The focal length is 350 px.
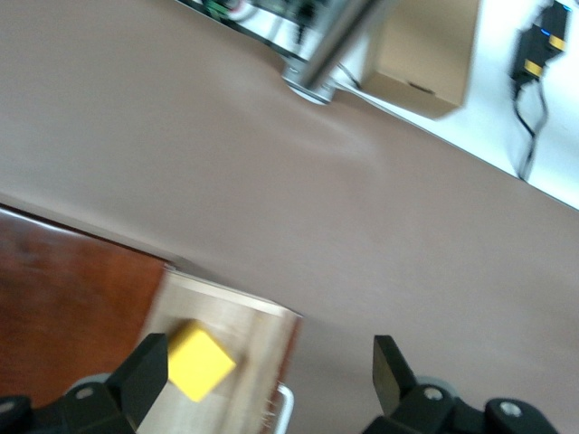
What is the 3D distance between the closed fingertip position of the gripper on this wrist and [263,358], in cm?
20.7

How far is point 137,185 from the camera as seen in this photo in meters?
0.478

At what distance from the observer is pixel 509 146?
2.176 ft

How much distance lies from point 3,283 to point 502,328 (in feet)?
2.350

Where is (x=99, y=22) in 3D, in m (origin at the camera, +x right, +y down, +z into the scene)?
(-0.268, -0.275, 0.481)

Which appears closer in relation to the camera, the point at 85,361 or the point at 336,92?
the point at 85,361

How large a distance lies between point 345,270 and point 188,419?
0.300 m

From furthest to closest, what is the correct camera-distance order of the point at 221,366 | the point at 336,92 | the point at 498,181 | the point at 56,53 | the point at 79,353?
1. the point at 498,181
2. the point at 336,92
3. the point at 56,53
4. the point at 221,366
5. the point at 79,353

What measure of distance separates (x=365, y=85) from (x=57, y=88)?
0.442 metres

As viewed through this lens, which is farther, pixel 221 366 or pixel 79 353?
pixel 221 366

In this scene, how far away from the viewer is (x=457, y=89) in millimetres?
553

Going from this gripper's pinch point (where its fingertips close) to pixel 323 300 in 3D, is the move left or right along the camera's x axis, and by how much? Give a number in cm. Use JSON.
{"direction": "right", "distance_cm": 5.8}

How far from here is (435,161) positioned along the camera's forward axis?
61.5cm

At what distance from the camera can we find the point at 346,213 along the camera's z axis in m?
0.561

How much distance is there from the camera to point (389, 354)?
0.131m

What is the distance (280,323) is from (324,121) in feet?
1.119

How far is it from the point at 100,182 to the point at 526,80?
0.757 metres

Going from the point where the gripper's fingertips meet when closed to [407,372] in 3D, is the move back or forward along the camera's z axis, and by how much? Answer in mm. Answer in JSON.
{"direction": "back", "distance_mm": 46}

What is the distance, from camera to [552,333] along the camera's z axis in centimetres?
66.0

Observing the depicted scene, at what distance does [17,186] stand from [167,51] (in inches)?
10.59

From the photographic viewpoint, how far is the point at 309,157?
1.805 ft

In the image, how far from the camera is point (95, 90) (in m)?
0.473

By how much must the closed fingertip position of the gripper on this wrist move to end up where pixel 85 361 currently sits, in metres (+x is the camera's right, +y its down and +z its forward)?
(-0.146, 0.044, 0.098)

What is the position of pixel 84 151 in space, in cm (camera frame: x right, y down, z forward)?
(-27.7, -9.3, 46.3)

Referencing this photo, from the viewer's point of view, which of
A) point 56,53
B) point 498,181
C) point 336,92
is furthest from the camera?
point 498,181

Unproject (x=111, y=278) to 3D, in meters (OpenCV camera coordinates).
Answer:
(-0.140, 0.044, 0.271)

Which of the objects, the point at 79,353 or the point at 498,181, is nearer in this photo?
the point at 79,353
